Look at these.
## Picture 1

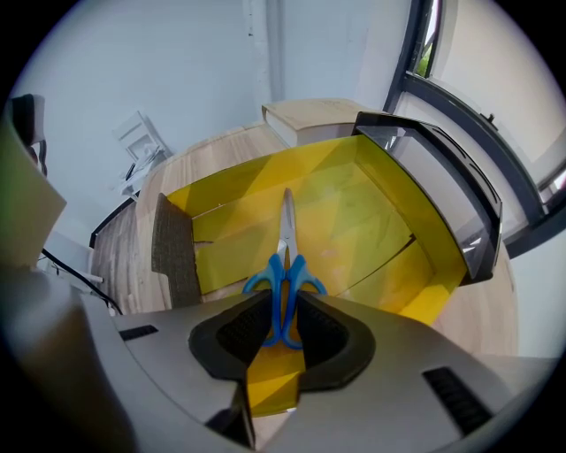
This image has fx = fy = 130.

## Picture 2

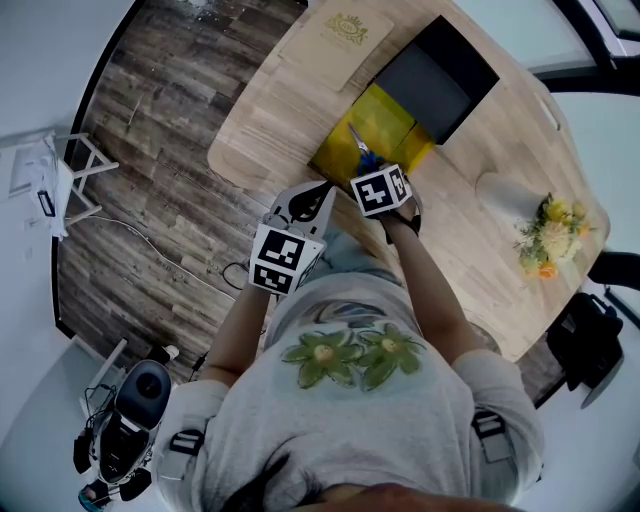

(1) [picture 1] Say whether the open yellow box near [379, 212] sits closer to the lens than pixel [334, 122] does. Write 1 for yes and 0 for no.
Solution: 1
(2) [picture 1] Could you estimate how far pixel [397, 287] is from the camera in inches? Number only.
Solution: 4
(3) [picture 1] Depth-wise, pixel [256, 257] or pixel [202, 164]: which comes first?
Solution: pixel [256, 257]
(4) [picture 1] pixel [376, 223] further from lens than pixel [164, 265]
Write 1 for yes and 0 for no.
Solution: 1
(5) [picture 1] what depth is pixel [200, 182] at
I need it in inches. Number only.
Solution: 5
